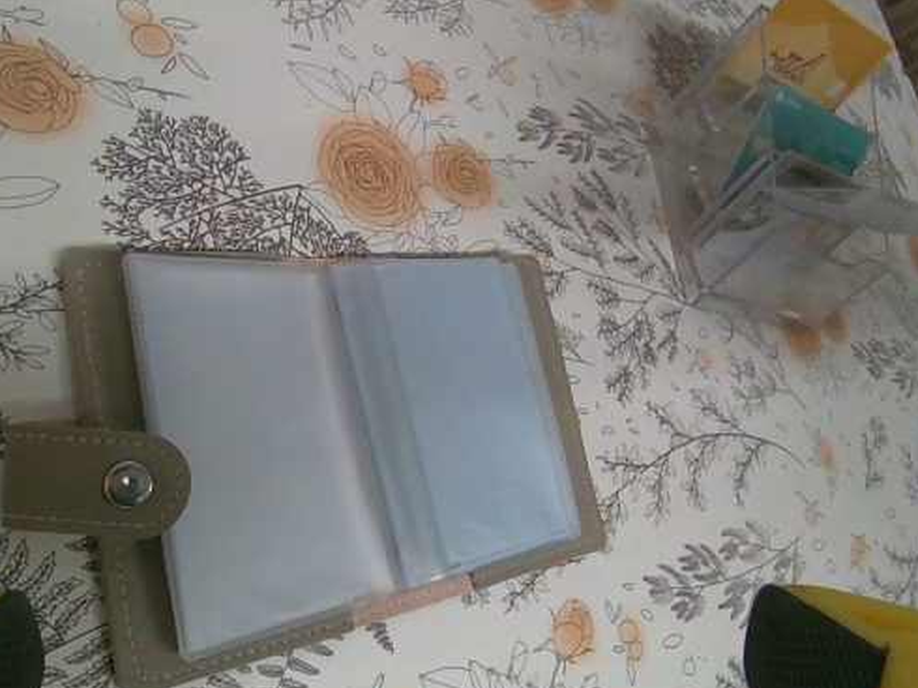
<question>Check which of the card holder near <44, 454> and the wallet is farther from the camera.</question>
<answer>The wallet</answer>
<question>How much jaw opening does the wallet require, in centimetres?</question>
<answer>10 cm</answer>
